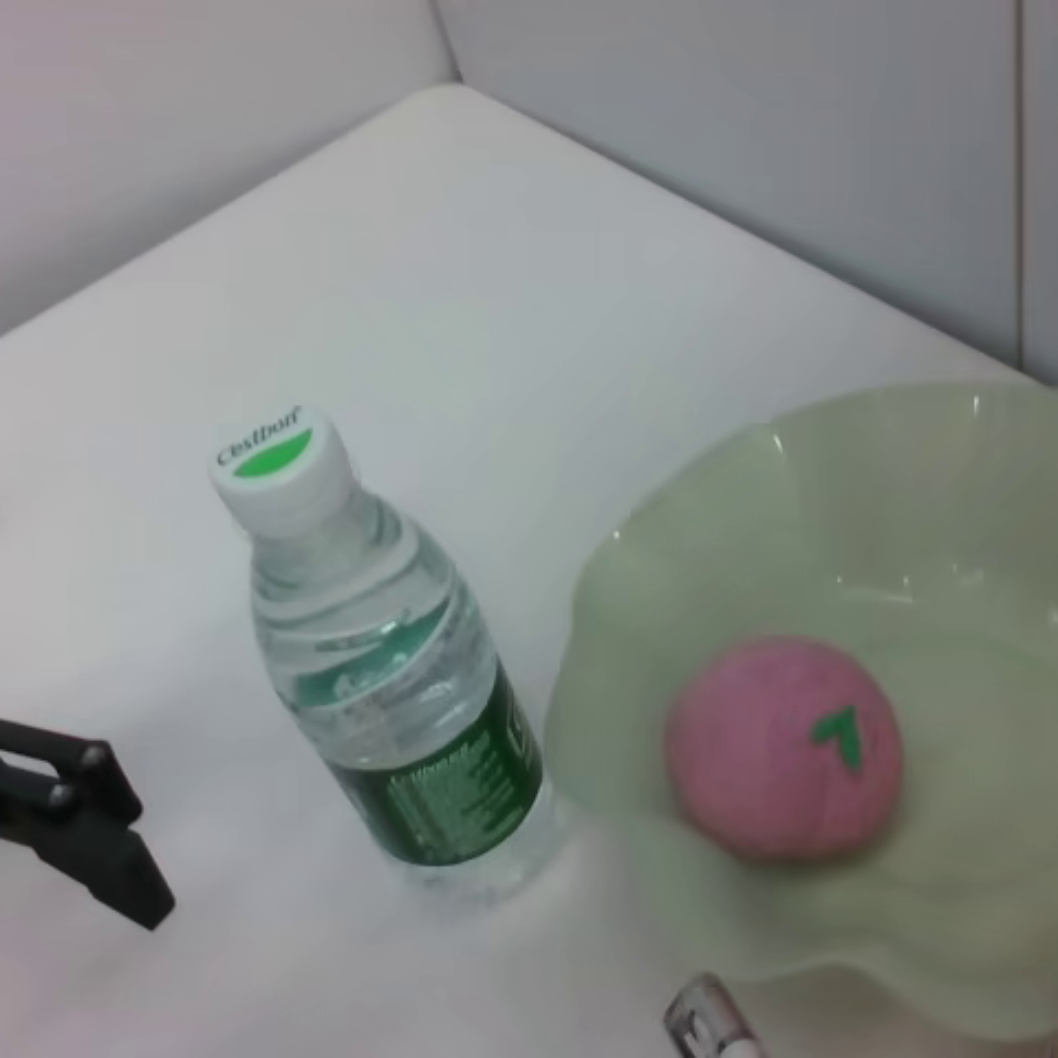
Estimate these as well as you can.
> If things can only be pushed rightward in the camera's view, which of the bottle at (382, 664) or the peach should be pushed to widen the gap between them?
the peach
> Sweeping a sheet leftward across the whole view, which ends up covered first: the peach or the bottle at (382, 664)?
the peach
